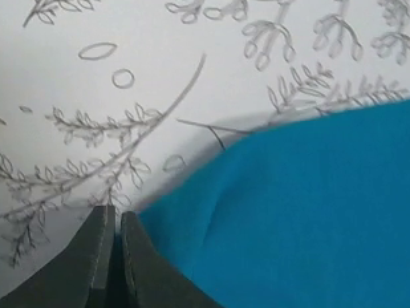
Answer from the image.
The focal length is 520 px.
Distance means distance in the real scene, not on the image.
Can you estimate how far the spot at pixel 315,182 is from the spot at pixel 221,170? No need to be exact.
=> 33 mm
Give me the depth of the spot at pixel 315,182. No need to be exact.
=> 176 mm
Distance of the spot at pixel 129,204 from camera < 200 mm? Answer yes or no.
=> Yes
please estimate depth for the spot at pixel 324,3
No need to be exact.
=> 175 mm
